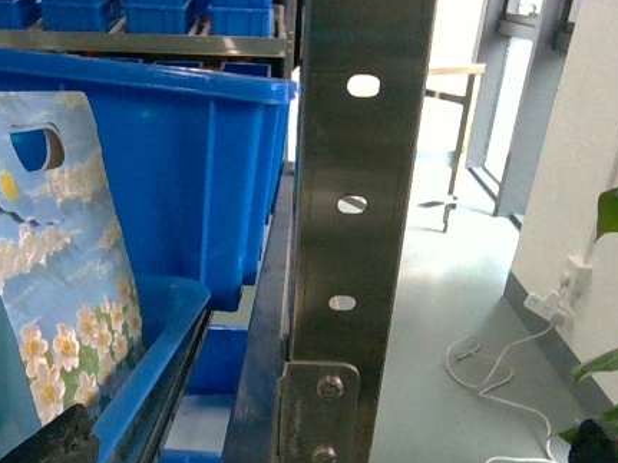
Q: how far to the steel post at (x=350, y=270) from the fingertips
A: 16.6 centimetres
